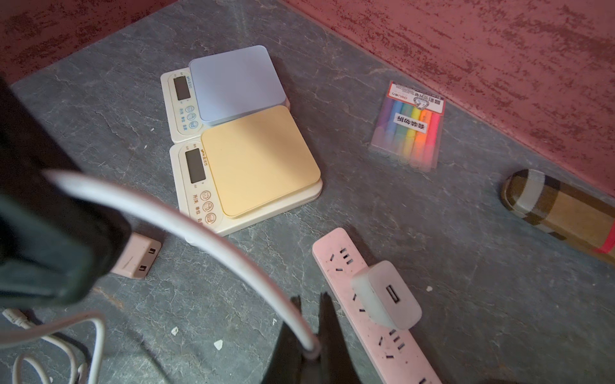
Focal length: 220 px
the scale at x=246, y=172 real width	17.0 cm
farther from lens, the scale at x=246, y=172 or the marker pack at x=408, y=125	The marker pack
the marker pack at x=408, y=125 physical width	9.6 cm
